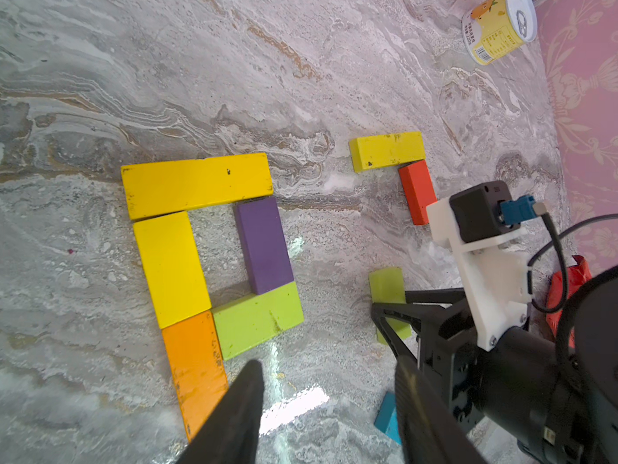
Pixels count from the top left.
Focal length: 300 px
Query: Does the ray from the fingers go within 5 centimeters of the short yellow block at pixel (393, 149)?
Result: no
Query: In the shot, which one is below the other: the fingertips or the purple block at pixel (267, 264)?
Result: the fingertips
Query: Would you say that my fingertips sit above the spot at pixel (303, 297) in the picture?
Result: no
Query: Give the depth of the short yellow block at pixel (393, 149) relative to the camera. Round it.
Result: 29 centimeters
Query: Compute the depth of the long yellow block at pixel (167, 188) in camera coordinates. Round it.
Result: 18 centimeters
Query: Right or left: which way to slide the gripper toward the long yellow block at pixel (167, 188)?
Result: left
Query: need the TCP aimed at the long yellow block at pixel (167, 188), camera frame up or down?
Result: up
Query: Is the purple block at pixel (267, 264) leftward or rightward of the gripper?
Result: left
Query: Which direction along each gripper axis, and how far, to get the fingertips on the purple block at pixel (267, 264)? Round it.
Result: left: 4 centimeters, then down: 4 centimeters, then forward: 11 centimeters
